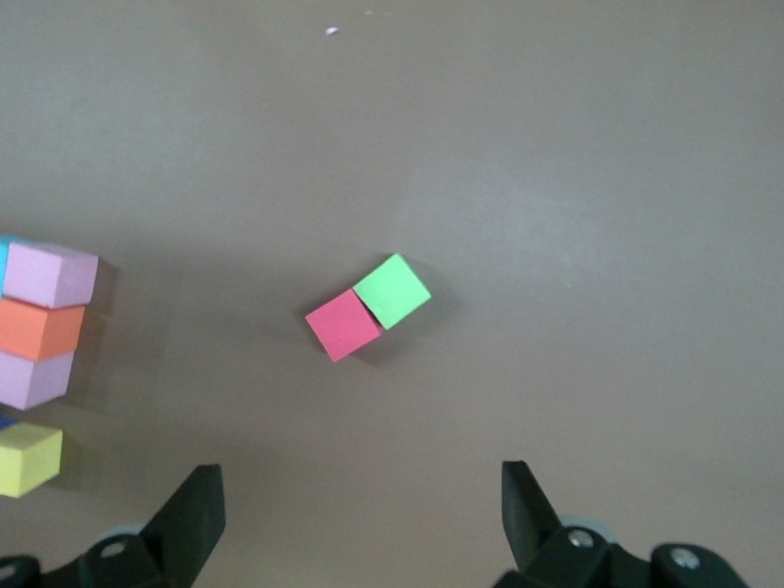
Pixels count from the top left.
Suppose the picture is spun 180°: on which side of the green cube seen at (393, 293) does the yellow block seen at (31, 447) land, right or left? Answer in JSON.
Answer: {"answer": "right"}
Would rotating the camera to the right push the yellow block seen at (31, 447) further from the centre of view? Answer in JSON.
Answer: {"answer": "yes"}
